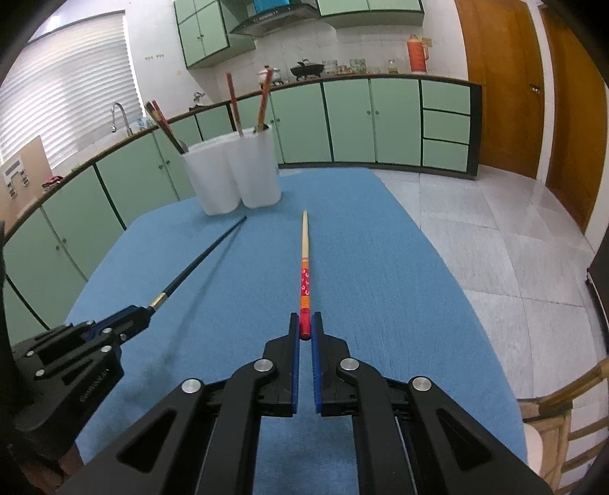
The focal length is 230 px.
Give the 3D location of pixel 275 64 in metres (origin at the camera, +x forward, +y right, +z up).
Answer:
(1.795, -0.314, 2.047)

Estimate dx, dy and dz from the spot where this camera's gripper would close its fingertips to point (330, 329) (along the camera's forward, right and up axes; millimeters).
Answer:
(58, 20, -21)

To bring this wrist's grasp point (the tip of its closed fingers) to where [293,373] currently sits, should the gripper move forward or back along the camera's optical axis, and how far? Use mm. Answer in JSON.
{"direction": "back", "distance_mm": 54}

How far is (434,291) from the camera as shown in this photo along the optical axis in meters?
0.19

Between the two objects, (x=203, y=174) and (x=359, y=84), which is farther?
(x=359, y=84)

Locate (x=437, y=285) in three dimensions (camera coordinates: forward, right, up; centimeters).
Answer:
(19.8, 12.7, -2.5)

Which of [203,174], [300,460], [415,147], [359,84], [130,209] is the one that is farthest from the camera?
[415,147]

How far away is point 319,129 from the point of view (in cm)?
169.1

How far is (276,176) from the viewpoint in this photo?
0.36 m

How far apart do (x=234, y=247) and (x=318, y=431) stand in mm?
244

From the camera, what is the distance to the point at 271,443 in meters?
0.12

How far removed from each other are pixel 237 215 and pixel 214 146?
4.77 inches

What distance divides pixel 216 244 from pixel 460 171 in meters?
1.85

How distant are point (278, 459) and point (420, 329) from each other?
14.6 cm

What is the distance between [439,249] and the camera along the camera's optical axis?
94.2 cm

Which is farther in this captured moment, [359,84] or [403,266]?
[359,84]

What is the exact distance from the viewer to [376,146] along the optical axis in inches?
63.12

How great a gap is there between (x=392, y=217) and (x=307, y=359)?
0.22 metres

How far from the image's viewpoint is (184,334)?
20.3 centimetres

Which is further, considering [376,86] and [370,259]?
[376,86]

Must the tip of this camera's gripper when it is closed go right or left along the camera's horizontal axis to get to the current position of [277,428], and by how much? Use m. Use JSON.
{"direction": "left", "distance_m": 0.020}

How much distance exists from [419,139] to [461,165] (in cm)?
39.3

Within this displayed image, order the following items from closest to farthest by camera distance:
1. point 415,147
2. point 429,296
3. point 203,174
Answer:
point 429,296 < point 203,174 < point 415,147

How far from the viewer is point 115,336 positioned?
0.373 feet

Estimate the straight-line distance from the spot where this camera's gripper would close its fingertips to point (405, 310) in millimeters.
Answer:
103

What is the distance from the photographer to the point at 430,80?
1.07 m

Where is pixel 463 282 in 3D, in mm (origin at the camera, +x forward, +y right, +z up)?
(781, 639, -91)
